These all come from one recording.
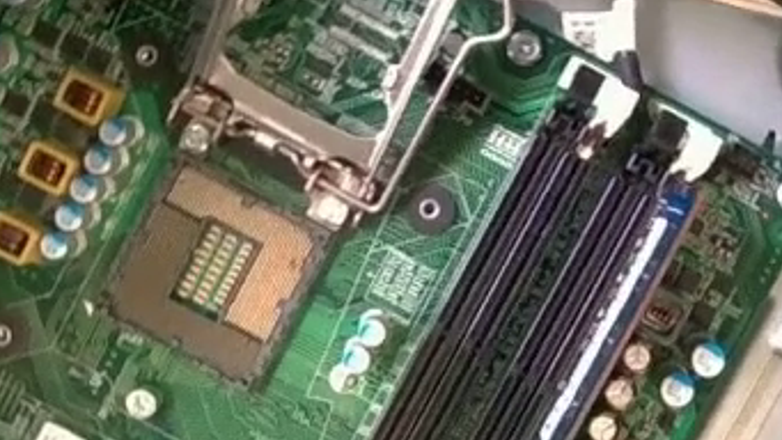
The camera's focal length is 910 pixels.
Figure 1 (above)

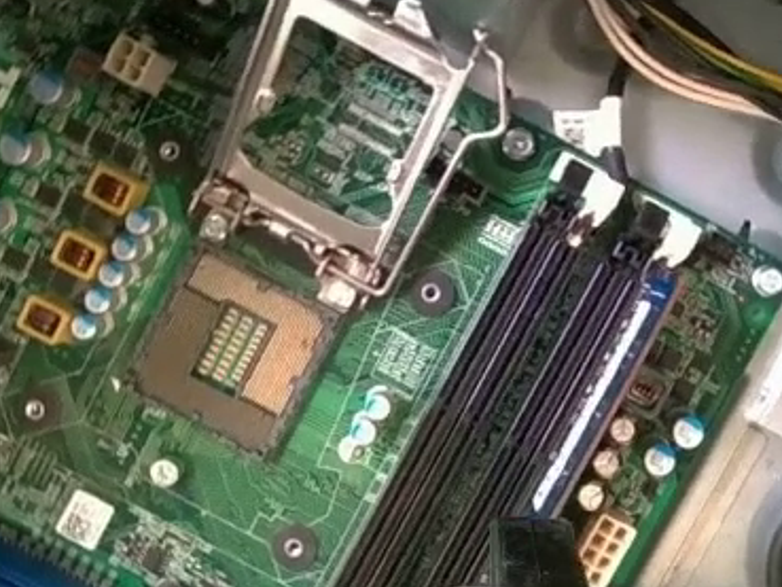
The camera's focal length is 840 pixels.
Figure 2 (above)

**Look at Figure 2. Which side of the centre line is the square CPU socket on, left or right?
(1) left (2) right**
(1)

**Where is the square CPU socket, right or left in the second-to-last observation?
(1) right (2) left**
(2)

